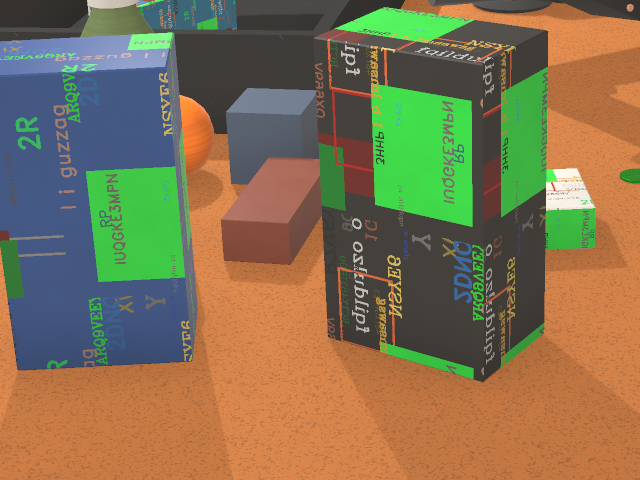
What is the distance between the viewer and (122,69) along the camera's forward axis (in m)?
0.751

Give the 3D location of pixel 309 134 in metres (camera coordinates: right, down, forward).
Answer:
(-0.007, -0.070, 1.040)

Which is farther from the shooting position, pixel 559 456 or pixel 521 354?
pixel 521 354

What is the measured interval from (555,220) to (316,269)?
0.143 meters

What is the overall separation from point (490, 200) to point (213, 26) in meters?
0.542

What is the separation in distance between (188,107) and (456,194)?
33.1 cm

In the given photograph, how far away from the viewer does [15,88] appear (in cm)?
75.3

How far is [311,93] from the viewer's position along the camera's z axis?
1.053m

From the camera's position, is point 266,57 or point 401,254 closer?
point 401,254

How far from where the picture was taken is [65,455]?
735 mm

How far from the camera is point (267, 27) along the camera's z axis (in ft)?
4.531

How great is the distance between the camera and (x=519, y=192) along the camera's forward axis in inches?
30.30

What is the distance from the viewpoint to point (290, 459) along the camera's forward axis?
0.723 metres

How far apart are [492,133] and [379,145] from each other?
2.39 inches

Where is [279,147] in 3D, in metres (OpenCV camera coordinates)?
(-0.027, -0.061, 1.027)

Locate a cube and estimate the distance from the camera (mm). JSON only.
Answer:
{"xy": [270, 129], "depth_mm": 1023}

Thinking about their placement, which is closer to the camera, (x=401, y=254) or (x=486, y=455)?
(x=486, y=455)

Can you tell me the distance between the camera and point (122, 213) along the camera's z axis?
2.561 feet
